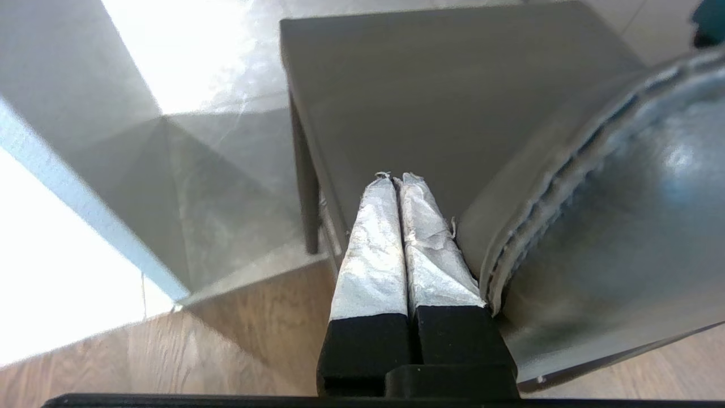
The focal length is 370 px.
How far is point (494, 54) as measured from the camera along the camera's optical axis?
0.396m

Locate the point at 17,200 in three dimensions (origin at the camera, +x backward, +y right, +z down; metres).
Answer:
(-0.935, -0.887, -0.021)

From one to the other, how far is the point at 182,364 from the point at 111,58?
663 millimetres

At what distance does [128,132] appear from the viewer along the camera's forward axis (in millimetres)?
749

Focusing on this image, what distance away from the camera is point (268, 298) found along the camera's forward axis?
0.847m

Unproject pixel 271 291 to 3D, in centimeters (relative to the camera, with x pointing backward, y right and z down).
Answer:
(-85.7, -21.4, 19.3)

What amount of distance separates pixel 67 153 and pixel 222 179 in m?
0.558

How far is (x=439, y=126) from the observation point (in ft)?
1.078

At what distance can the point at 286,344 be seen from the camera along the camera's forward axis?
799 millimetres

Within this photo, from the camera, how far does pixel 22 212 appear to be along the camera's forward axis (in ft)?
3.012

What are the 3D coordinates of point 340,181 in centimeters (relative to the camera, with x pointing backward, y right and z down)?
(-28.8, -1.8, -2.1)

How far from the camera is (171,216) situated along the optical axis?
86.5 centimetres

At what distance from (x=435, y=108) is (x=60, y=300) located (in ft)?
3.028

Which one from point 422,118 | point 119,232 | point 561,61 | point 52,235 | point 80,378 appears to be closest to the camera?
point 422,118

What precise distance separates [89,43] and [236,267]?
0.533 meters

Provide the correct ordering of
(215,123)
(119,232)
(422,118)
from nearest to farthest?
(422,118)
(119,232)
(215,123)

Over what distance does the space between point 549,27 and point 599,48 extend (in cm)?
6.1

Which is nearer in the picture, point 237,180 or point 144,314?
point 144,314

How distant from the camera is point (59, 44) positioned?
21.37 inches

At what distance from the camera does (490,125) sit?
1.104ft

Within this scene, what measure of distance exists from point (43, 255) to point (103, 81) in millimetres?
474

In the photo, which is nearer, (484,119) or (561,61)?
(484,119)
